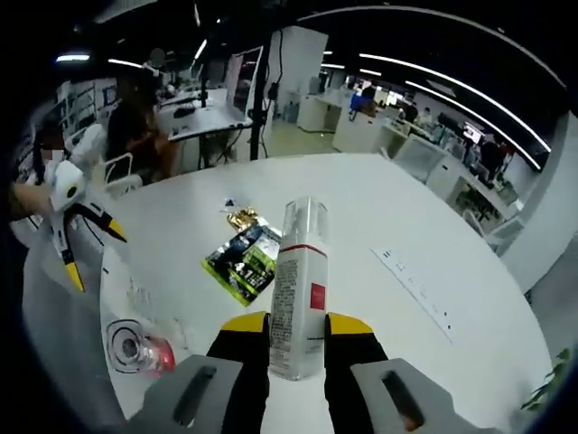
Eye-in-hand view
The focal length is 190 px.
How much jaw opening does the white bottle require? 3.2 cm
